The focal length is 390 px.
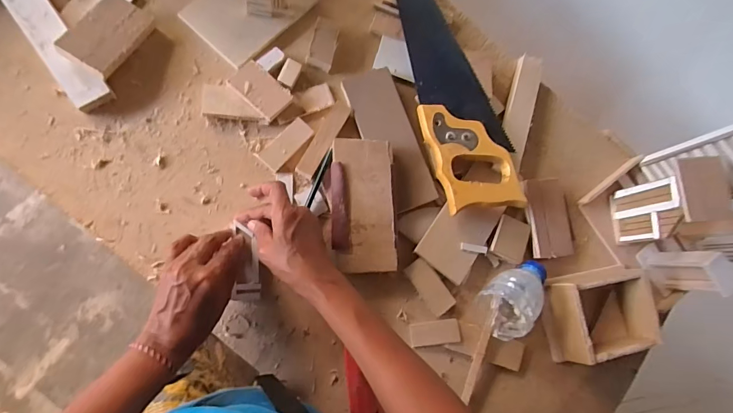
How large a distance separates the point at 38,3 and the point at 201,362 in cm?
73.6

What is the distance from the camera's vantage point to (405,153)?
482mm

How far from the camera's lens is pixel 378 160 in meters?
0.45

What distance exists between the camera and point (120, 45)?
0.43 metres

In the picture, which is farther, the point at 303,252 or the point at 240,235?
the point at 240,235

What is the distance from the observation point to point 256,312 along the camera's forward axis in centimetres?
43.4

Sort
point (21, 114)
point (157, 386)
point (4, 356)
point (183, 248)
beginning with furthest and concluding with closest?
point (4, 356)
point (21, 114)
point (183, 248)
point (157, 386)

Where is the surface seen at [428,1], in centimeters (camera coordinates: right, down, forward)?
(8.4, -27.7, 52.8)

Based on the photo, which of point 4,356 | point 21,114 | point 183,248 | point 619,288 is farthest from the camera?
point 4,356

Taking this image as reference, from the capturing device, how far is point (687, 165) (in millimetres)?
437

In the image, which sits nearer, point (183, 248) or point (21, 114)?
point (183, 248)

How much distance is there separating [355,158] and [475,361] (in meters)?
0.28

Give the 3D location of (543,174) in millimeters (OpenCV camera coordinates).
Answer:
(238, -43, 529)

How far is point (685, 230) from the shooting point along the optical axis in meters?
0.56

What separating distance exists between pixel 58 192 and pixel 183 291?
0.20 m

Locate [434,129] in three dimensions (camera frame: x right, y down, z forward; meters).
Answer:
(0.082, -0.093, 0.472)

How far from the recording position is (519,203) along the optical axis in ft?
1.53

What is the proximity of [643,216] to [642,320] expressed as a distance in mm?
130

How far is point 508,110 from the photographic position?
0.53m

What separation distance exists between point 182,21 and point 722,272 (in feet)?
2.39

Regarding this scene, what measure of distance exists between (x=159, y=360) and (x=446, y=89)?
1.428ft

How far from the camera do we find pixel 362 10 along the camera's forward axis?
526mm

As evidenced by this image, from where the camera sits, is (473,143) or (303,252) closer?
(303,252)
